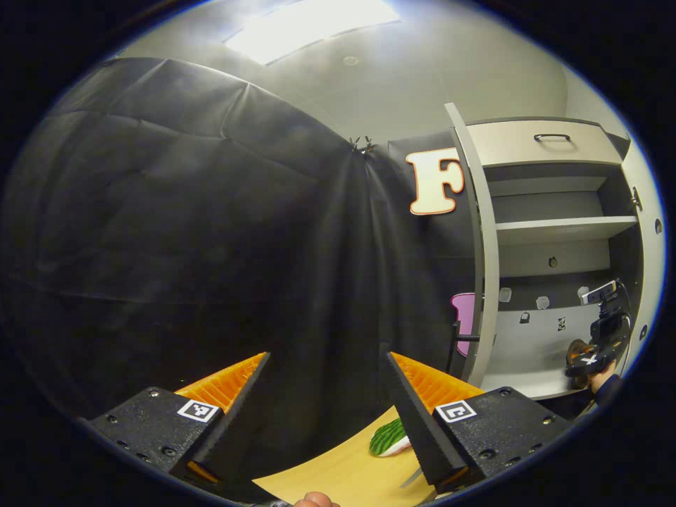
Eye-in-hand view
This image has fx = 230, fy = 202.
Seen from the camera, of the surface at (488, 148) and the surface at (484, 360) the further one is the surface at (488, 148).
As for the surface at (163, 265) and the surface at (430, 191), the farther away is the surface at (430, 191).
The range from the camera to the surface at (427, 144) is 79.4 centimeters.
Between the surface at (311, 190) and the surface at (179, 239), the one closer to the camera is the surface at (179, 239).
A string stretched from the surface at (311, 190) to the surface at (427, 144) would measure 56.1 centimeters.
